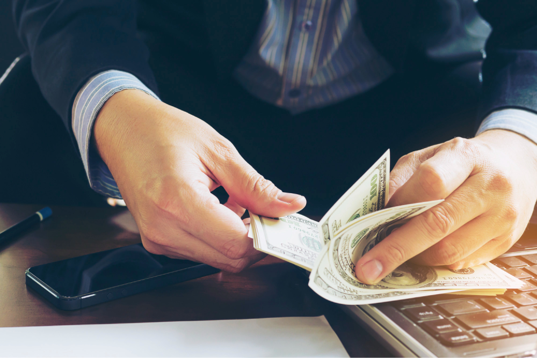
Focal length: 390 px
Say how much deeper the shirt cuff located at (88, 118) sits than the banknote located at (357, 240). Report lengths in cm. 4.9 cm
the spot at pixel (113, 42) vs the hundred dollar bill located at (407, 271), which is further away The spot at pixel (113, 42)
In this picture, how far from the camera is the black smartphone located at (109, 276)? Report lengths in cm. 20.1 cm
If you stretched a string from the hundred dollar bill located at (407, 271) straight to the spot at pixel (220, 145), how long would it be? Report lengths in cm. 12.7 cm
What's the length of the vector from the black smartphone located at (109, 276) to the banknote located at (357, 240)? Report lengths in cm. 13.0 cm
Distance from camera to the spot at pixel (233, 15) minus distance to the spot at pixel (220, 145): what is it? Report lengths in cm. 14.9 cm
Compute the depth of the spot at pixel (456, 174) in camera coordinates. Report lengths in cm. 20.1 cm
